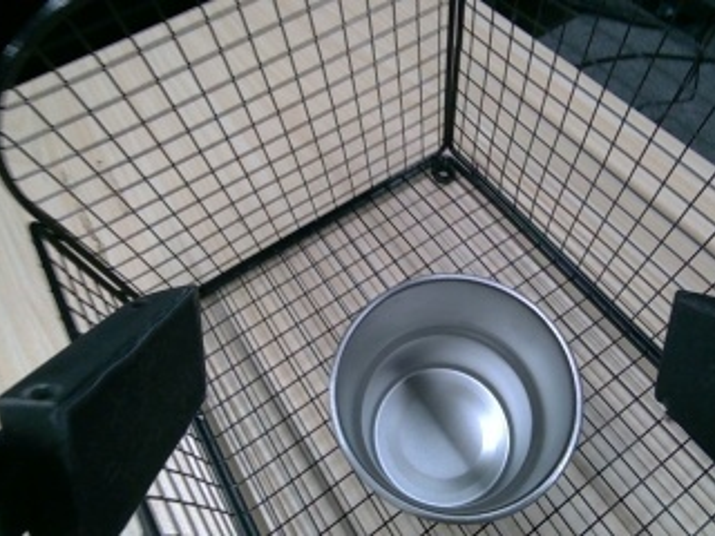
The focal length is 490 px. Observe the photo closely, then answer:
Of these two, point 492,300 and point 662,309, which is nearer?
point 492,300

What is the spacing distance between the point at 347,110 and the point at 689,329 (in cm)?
29.7

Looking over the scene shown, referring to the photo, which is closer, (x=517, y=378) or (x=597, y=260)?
(x=517, y=378)

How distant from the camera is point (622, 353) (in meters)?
0.24

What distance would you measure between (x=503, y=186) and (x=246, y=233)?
158mm

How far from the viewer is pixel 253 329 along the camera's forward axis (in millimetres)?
266

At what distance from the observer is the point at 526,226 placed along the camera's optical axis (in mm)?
275

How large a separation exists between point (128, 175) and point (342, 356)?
0.804 ft

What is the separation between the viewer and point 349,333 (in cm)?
16.2

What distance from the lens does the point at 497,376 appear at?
0.695 ft

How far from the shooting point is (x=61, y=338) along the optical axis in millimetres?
278

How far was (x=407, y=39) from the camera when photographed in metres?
0.37

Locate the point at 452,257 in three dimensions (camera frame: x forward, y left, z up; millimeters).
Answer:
(275, -54, 6)

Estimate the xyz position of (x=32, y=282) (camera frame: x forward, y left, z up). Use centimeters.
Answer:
(29.9, 19.4, -0.9)

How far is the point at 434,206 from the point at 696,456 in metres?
0.18

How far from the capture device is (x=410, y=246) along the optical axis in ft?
0.93

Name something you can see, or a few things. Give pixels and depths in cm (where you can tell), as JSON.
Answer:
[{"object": "black wire basket", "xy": [278, 168]}, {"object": "steel cup", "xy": [456, 396], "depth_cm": 23.0}]

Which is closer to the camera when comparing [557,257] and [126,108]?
[557,257]
